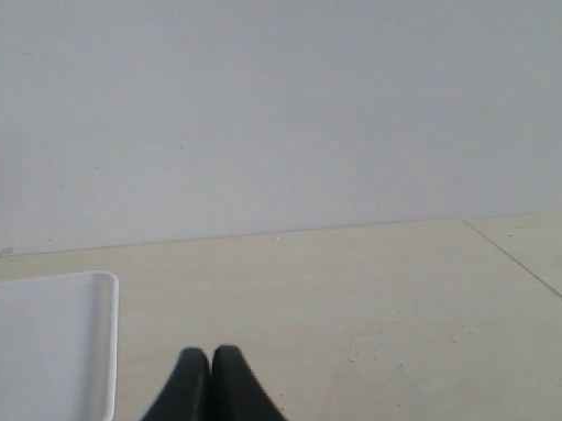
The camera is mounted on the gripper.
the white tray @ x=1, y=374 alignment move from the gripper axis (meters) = left: 0.178, down: 0.199
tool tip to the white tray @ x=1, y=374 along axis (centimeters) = 29.9
